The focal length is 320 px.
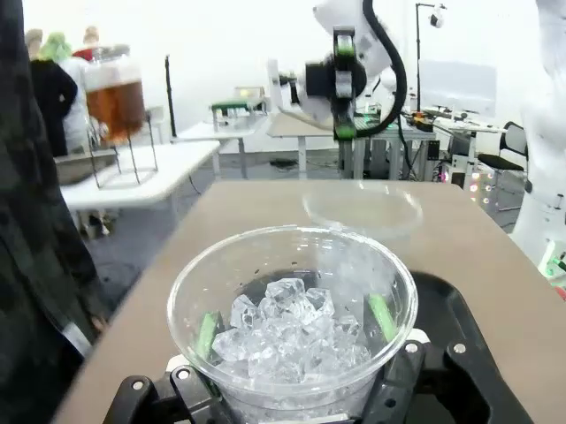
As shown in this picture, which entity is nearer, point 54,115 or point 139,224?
point 54,115

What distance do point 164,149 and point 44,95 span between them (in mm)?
1323

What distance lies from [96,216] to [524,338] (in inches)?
122.14

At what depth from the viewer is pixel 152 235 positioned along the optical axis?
2509 mm

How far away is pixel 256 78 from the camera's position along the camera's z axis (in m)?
3.313

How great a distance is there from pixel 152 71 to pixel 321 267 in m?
4.058

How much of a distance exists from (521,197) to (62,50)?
178.53 inches

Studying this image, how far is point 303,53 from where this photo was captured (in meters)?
3.159

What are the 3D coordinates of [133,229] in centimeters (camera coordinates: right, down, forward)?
(-139.4, 0.9, 262.2)

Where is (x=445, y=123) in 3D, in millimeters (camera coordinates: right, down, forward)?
(1141, -769, 2064)

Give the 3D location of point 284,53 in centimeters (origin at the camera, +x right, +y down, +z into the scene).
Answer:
(-5.5, -193.1, 316.8)

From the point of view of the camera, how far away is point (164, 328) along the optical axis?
0.325 metres

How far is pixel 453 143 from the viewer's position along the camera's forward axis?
2.453 m

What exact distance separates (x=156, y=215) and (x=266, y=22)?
2373 mm

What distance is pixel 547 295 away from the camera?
0.337 m

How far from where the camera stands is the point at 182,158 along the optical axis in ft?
3.181

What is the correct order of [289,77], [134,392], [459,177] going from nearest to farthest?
[134,392], [289,77], [459,177]

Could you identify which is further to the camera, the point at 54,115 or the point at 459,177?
the point at 459,177

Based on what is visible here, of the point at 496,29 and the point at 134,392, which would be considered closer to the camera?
the point at 134,392

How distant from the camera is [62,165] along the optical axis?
0.980 meters

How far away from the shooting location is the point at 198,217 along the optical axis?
56.5 cm

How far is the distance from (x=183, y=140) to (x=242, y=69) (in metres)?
1.743

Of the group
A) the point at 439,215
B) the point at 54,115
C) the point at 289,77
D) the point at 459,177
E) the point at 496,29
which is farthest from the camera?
the point at 496,29
